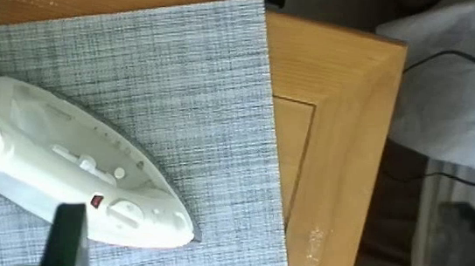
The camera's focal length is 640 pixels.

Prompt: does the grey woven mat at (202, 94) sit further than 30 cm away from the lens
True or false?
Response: true

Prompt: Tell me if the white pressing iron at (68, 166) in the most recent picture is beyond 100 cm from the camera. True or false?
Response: false

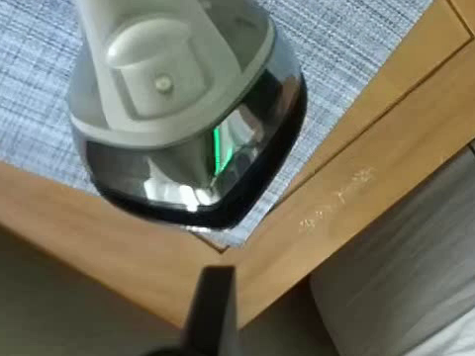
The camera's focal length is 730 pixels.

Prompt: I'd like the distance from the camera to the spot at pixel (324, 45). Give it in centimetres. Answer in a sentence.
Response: It's about 49.8 cm away.

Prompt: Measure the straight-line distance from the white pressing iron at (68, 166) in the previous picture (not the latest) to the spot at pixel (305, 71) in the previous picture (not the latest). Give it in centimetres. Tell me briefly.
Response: Looks like 27.5 cm.

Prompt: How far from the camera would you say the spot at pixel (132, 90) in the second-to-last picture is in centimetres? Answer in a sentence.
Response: I'd estimate 63.0 cm.

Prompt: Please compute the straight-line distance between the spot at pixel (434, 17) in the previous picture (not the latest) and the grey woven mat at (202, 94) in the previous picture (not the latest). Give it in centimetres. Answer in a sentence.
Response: My estimate is 45.8 cm.

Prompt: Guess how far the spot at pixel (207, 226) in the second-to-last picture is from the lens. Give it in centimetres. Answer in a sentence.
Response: It's roughly 65.9 cm from the lens.

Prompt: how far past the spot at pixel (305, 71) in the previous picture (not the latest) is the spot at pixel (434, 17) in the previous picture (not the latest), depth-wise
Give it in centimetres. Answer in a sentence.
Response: The spot at pixel (434, 17) in the previous picture (not the latest) is farther by 29.2 cm.

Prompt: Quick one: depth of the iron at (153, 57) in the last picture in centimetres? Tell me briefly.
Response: Roughly 25.1 cm.

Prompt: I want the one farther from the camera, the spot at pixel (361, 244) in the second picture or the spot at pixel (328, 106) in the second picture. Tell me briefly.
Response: the spot at pixel (361, 244) in the second picture

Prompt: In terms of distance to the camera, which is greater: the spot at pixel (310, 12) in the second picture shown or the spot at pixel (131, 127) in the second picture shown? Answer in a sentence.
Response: The spot at pixel (310, 12) in the second picture shown lies farther out.

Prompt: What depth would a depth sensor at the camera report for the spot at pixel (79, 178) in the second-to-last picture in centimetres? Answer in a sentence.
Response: I'd estimate 50.5 cm.

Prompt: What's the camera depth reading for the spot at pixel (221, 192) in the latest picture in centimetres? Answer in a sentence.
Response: It's about 25.8 cm away.

